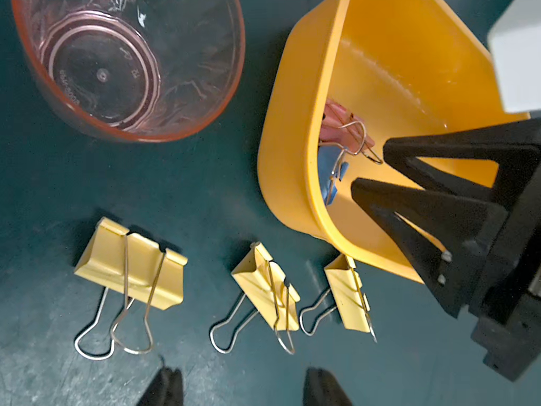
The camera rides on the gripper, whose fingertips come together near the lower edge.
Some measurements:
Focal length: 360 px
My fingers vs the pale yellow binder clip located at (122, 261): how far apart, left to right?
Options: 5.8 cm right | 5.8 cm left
5.8 cm left
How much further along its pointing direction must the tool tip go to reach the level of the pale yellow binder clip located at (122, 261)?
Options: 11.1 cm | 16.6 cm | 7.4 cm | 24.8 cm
7.4 cm
